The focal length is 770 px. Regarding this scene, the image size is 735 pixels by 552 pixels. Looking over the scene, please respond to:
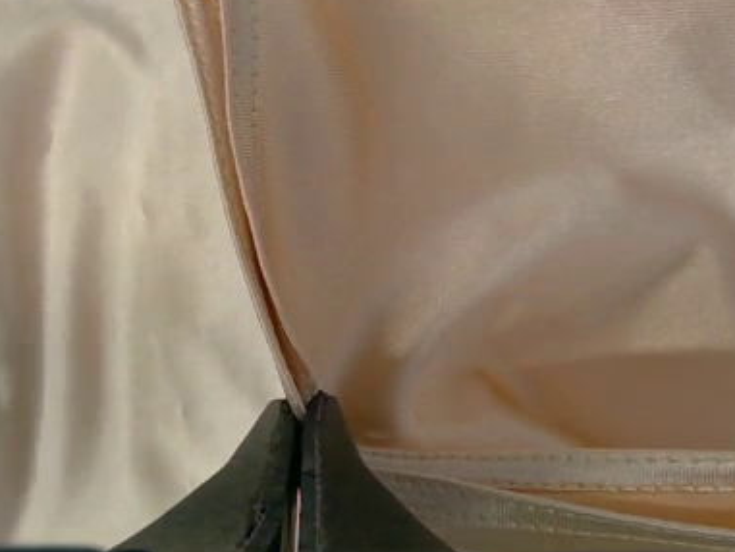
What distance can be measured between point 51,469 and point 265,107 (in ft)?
0.61

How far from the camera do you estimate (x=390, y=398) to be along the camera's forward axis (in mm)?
221

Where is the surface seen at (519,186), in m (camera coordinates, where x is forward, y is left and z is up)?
(0.213, -0.042, 0.024)

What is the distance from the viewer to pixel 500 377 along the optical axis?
0.23 m

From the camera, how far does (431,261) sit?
21.7 cm

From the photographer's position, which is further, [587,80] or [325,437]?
[587,80]

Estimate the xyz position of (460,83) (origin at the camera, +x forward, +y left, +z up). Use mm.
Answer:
(210, -25, 52)

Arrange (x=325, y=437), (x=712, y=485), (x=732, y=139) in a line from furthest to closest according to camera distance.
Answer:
1. (x=712, y=485)
2. (x=732, y=139)
3. (x=325, y=437)

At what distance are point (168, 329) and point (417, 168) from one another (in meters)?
0.11

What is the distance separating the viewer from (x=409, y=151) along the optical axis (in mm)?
214

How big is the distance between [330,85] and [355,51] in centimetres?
1.2

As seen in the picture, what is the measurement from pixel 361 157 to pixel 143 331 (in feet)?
0.36

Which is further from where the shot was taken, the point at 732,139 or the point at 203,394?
the point at 203,394

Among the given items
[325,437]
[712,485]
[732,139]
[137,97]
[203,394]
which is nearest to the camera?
[325,437]

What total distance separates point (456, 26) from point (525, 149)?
38mm

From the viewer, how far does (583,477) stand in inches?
9.05

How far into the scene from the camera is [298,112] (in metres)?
0.20

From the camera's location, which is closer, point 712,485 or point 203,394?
point 712,485

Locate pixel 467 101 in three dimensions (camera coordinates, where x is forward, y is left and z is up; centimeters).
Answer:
(21.1, -2.7, 4.7)

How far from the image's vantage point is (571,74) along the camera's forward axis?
204mm

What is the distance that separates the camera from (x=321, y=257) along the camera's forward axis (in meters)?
0.21

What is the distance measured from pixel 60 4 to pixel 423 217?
13.2 cm

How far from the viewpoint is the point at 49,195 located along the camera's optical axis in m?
0.26
